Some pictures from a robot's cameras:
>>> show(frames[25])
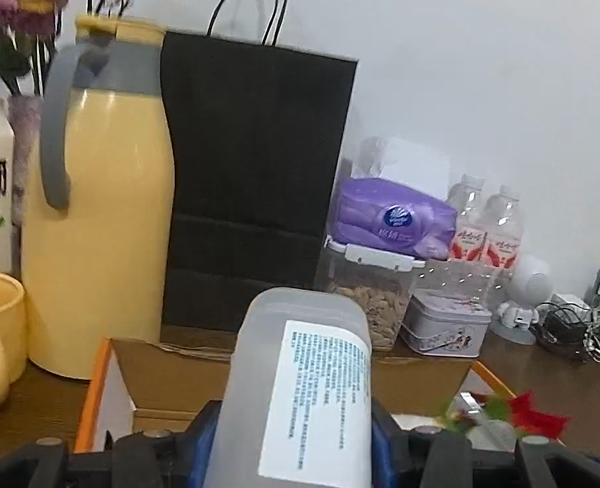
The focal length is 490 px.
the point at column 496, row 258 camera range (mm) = 670
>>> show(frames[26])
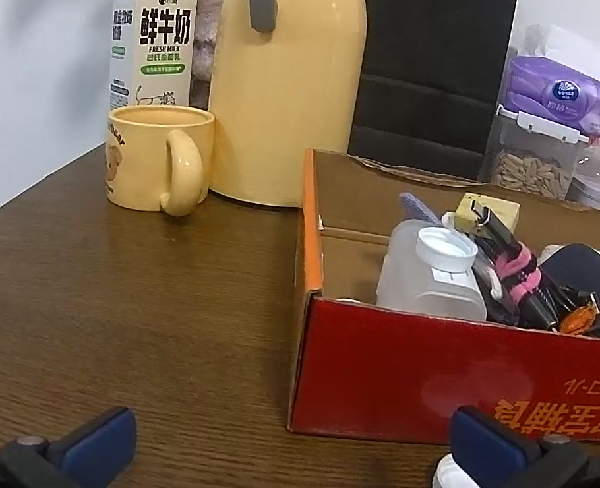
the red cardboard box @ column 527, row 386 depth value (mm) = 186
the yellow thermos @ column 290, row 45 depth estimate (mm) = 387
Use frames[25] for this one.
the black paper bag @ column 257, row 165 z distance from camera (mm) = 525
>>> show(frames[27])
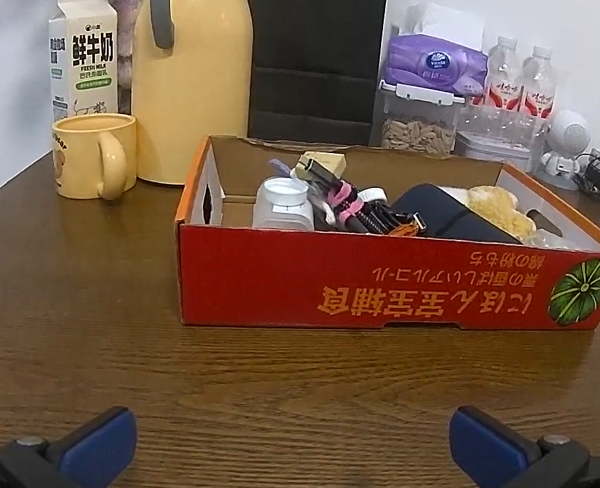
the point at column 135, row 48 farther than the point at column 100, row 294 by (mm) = 165
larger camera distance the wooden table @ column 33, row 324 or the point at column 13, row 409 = wooden table @ column 33, row 324
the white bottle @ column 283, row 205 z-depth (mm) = 326
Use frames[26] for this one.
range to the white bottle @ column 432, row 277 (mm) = 216
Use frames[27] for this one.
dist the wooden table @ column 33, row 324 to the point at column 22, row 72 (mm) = 615
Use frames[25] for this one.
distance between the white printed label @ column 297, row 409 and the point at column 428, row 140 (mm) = 603
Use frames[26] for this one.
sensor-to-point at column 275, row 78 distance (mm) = 399
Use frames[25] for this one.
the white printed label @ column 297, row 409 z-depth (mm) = 114
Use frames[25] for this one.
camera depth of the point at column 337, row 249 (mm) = 541
